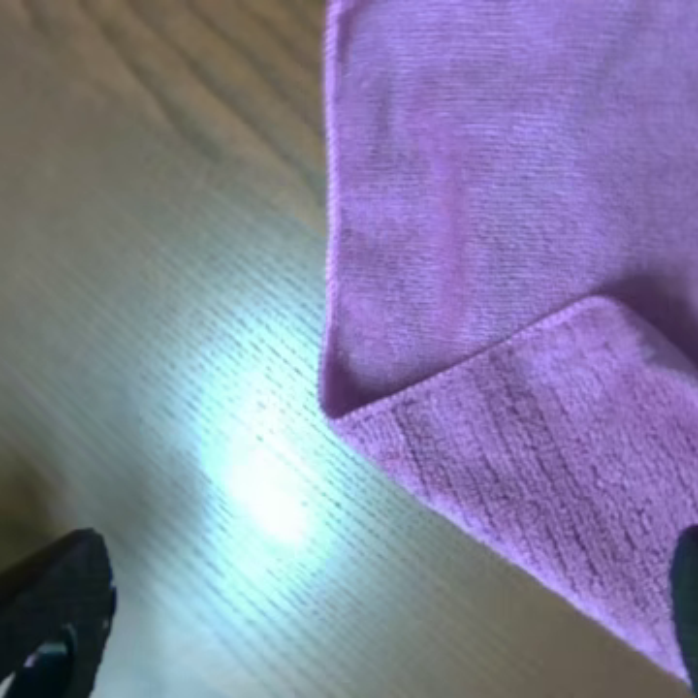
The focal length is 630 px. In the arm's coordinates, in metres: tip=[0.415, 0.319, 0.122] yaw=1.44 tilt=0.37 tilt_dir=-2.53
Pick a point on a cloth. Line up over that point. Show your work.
Cloth: pixel (666, 338)
Spot straight below the gripper: (477, 392)
Error right in the image ≈ 0.059 m
Error up in the image ≈ 0.021 m
Image right, in the arm's axes = (cos(yaw), sin(yaw)) = (cos(1.44), sin(1.44)) = (0.130, 0.991)
Image up, in the arm's axes = (-sin(yaw), cos(yaw)) = (-0.991, 0.130)
Move = error right * image right + error up * image up = 0.059 * (0.130, 0.991) + 0.021 * (-0.991, 0.130) = (-0.013, 0.061) m
New position = tip + move = (0.415, 0.319) + (-0.013, 0.061) = (0.402, 0.380) m
Distance to move = sqrt((-0.013)^2 + 0.061^2) = 0.062 m
Lined up before the move (within 0.02 m)? 0.062 >= 0.02, so no
